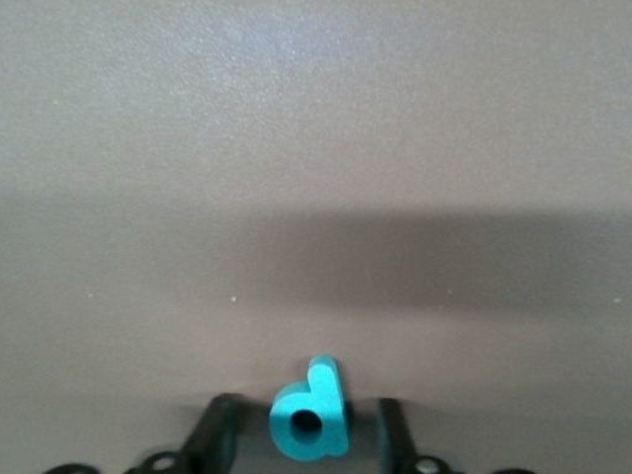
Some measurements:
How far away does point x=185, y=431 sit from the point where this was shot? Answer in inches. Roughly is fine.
The camera is 6 in from point x=185, y=431.
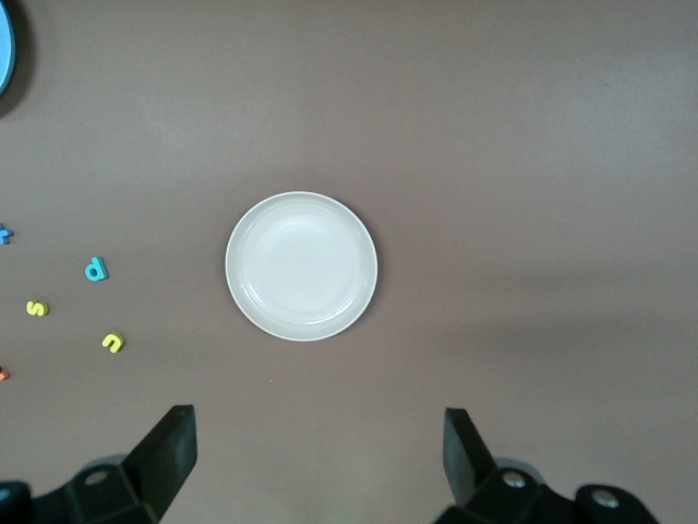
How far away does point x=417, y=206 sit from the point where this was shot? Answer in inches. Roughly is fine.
The camera is 22 in from point x=417, y=206.
